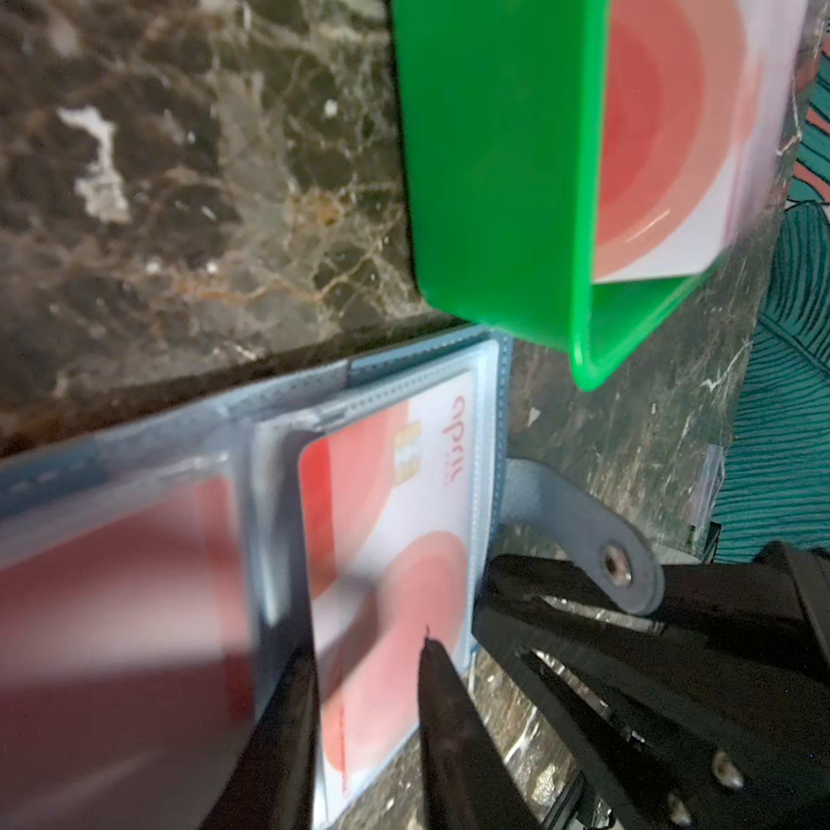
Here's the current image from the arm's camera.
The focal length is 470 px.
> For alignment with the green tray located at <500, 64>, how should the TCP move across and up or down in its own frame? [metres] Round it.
right by 0.02, up by 0.10
